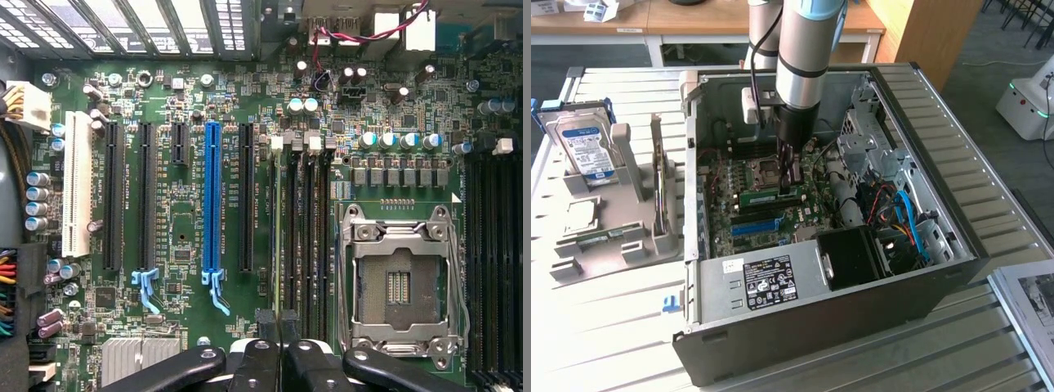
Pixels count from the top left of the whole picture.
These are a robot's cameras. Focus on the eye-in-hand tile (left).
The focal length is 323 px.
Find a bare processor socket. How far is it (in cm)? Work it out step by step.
Pixel: (399, 282)
Endpoints: (351, 286), (461, 287)
Size in pixels = sqrt((461 - 351)**2 + (287 - 286)**2) = 110 px
Real size ~ 7.0 cm
Distance from the camera = focal length * real size / size in pixels = 323 * 7.0 / 110 = 20.6 cm
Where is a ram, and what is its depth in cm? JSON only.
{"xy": [278, 238], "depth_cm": 19.6}
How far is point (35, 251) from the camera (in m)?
0.186
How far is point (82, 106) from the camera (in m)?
0.202
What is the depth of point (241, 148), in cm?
19.6
